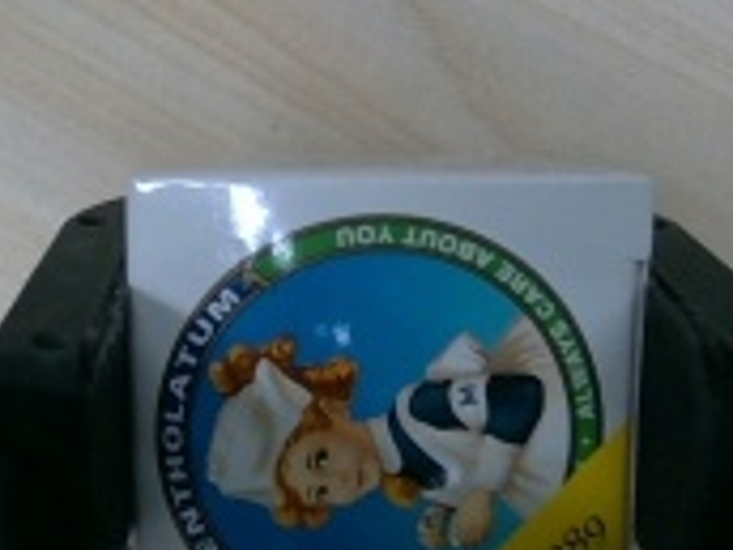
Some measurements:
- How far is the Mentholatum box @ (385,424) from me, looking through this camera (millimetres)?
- 82 millimetres
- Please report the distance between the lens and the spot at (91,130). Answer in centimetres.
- 16 centimetres
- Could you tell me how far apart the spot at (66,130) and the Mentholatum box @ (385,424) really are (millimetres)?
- 100 millimetres
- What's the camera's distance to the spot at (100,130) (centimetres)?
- 16 centimetres
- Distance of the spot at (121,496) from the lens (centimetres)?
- 8 centimetres
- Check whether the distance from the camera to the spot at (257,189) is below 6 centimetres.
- no
